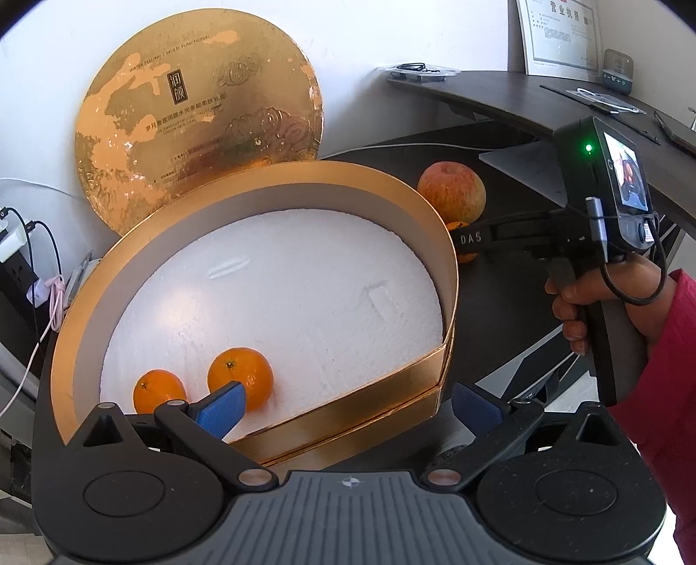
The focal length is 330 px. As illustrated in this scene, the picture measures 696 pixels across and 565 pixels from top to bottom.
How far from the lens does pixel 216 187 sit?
1.184 ft

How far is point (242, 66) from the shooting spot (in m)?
0.322

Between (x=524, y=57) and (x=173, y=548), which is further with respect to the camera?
(x=524, y=57)

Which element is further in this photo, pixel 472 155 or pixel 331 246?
pixel 472 155

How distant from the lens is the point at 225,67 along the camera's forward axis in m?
0.316

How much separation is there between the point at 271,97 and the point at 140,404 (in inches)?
15.42

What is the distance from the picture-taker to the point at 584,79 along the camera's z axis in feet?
1.790

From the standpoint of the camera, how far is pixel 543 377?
0.515 metres

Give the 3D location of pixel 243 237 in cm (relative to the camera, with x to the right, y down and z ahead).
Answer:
(-13.2, -8.2, 37.2)

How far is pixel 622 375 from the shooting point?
6.08 inches

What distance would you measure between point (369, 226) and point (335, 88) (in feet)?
1.035

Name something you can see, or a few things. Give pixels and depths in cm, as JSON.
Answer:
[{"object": "gold lid", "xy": [199, 117], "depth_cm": 34.1}, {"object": "round gold box", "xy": [349, 416], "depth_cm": 16.9}]

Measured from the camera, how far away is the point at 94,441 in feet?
0.214

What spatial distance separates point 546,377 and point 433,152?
18.87 inches

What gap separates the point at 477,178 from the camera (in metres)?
0.325

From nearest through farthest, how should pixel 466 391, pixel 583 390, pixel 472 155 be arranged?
pixel 466 391, pixel 472 155, pixel 583 390

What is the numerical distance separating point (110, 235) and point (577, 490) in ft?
2.130

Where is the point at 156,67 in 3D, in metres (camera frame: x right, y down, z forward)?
(-0.260, -0.315, 0.280)
